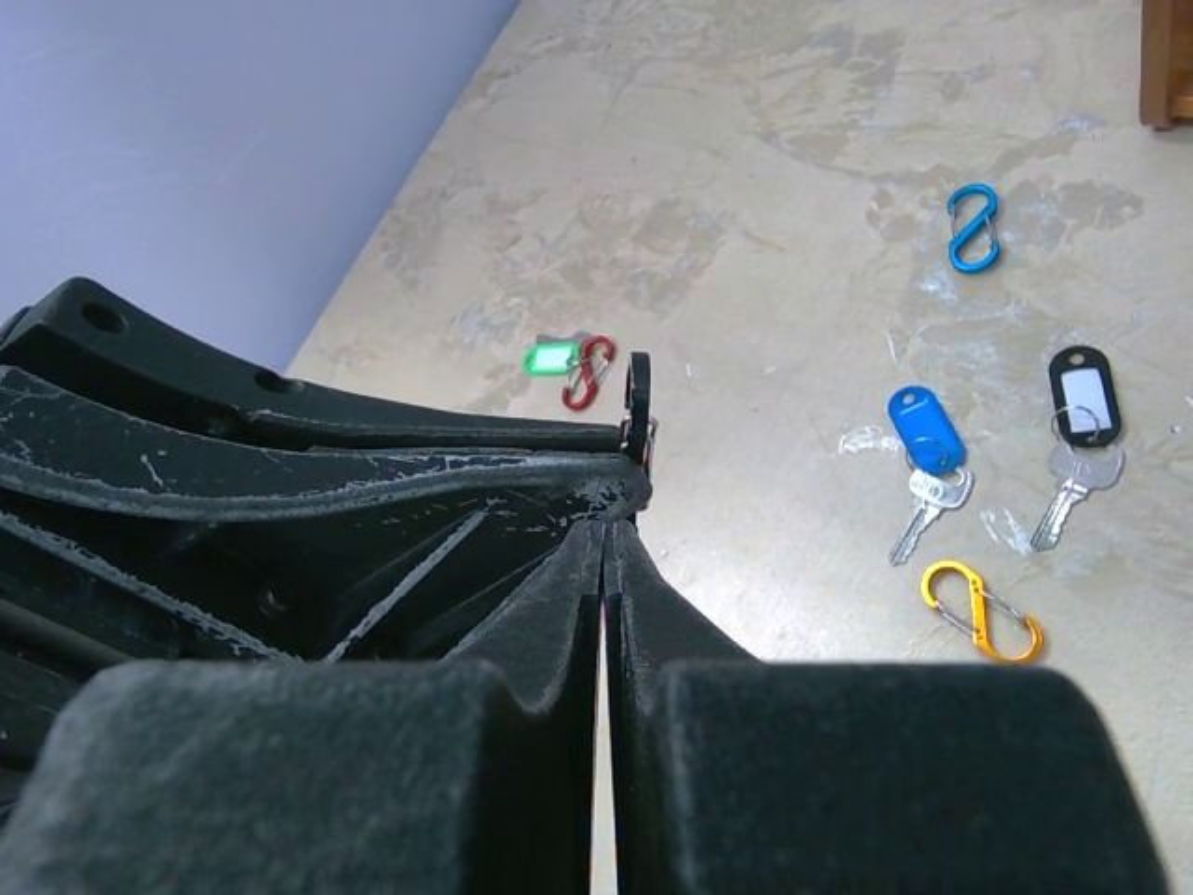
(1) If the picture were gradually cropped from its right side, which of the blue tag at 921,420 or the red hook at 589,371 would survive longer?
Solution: The red hook
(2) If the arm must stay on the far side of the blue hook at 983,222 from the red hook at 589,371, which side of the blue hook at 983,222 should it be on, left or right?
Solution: Right
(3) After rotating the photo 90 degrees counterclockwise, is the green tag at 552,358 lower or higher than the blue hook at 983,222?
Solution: Lower
